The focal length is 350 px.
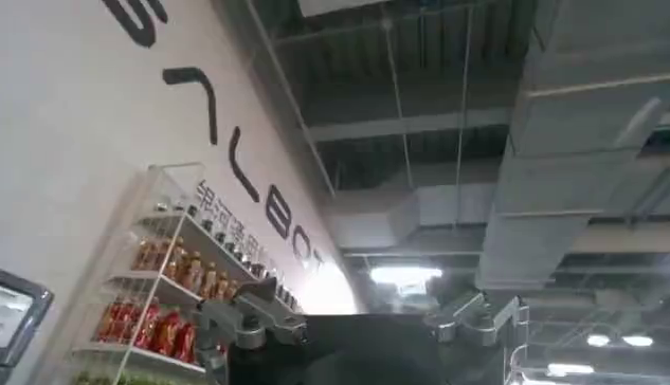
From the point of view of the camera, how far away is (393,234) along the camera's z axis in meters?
3.910

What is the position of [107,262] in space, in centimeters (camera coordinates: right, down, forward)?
(-102.9, 31.8, 154.3)

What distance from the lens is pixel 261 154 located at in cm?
290.5

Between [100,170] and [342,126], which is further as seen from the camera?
[342,126]

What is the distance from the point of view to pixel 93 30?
1.572m

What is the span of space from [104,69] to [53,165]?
20.51 inches

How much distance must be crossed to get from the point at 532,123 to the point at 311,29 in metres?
1.912

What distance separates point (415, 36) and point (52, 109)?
8.510ft

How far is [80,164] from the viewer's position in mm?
1495

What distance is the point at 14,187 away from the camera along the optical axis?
4.157 feet

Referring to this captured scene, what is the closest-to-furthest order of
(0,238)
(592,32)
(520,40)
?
(0,238), (592,32), (520,40)

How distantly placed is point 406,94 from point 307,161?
1.277m

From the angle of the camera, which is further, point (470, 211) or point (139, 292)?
point (470, 211)

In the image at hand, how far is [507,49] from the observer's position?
9.367 ft

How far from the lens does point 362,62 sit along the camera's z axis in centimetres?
327.1

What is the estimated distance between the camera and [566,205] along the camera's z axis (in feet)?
8.956

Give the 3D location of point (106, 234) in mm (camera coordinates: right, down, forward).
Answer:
(-1059, 194, 1584)

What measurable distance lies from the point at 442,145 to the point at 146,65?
9.209ft

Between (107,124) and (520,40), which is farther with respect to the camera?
(520,40)

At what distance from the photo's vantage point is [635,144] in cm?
214.0

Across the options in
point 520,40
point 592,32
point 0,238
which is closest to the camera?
point 0,238

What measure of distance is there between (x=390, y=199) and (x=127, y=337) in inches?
110.74

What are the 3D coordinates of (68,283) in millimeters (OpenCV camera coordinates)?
(-1110, 381, 1417)
